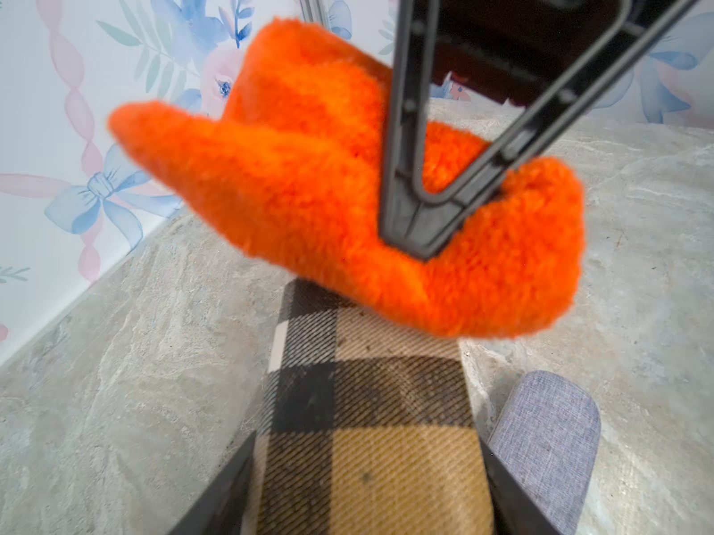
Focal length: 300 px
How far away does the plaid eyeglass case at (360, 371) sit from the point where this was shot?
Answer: about 0.077 meters
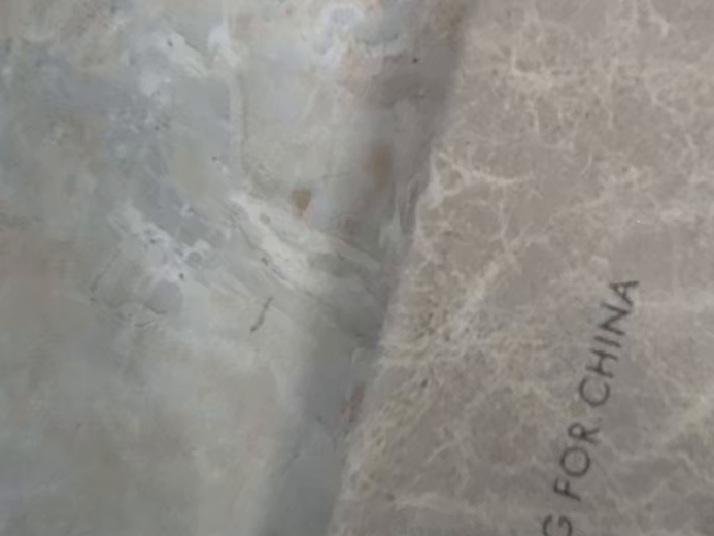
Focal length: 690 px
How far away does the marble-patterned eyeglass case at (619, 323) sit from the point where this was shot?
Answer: about 0.095 meters
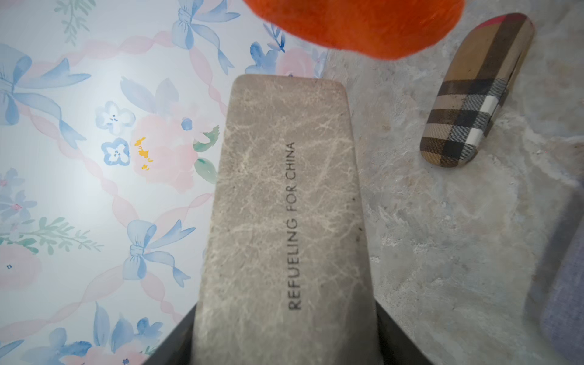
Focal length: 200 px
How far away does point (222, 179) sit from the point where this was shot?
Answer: about 0.090 meters
